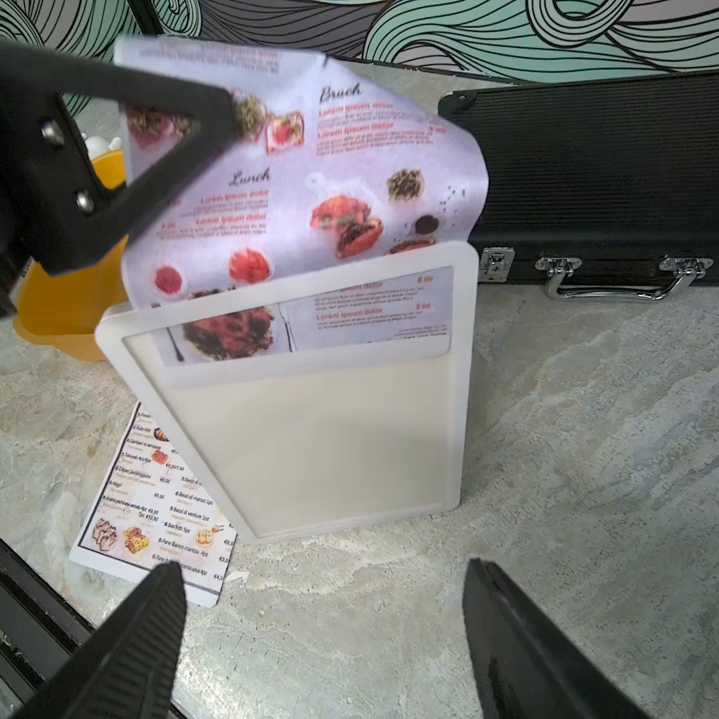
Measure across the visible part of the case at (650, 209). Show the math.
Real size ≈ 21.6 cm
Opposite edges: (639, 78), (658, 299)
Size in pixels = √((658 - 639)² + (299 - 78)²) = 222 px
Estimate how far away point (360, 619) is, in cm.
28.8
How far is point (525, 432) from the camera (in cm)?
32.8
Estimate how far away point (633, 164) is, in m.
0.356
